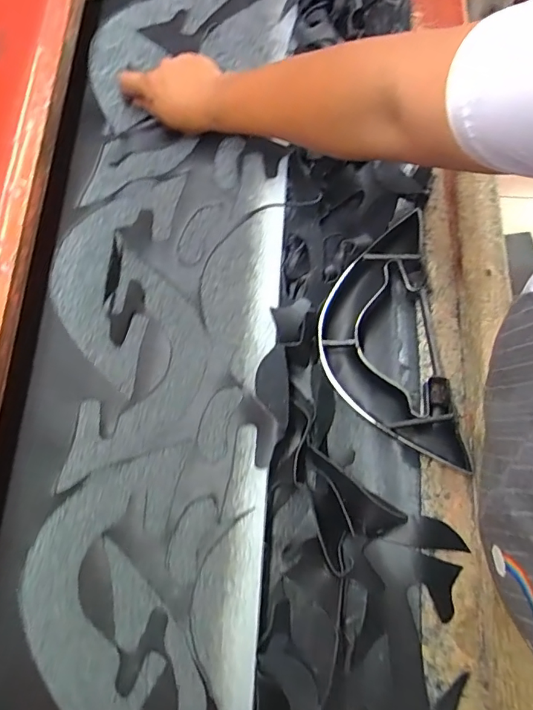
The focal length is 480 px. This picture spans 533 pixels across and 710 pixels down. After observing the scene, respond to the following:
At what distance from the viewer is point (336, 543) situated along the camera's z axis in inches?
17.31

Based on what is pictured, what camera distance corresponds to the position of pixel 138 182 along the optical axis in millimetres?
527

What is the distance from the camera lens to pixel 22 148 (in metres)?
0.462

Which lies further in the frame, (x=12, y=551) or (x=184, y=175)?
(x=184, y=175)

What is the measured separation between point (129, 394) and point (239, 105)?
0.300m

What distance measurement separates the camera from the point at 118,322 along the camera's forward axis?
0.475 m

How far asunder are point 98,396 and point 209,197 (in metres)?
0.242

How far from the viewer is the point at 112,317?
1.559 ft

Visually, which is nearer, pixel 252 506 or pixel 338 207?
pixel 252 506

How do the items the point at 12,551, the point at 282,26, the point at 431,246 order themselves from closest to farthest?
the point at 12,551
the point at 431,246
the point at 282,26

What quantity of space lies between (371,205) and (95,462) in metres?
0.402

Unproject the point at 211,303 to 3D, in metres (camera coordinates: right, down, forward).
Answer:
(-0.057, -0.054, 0.493)

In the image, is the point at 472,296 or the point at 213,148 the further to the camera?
the point at 213,148

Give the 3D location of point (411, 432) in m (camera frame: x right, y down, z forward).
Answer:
(0.140, 0.074, 0.458)

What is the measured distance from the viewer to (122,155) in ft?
1.782

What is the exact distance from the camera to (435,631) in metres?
0.416

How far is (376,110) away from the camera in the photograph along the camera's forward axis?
359 millimetres

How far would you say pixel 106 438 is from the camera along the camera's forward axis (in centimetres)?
45.7

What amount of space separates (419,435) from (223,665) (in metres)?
0.260

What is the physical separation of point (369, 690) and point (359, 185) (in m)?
0.498

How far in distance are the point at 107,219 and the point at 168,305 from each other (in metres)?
0.124

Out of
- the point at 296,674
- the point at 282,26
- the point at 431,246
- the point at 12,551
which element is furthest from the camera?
the point at 282,26

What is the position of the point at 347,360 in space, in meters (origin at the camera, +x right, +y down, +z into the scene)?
(0.084, 0.005, 0.493)
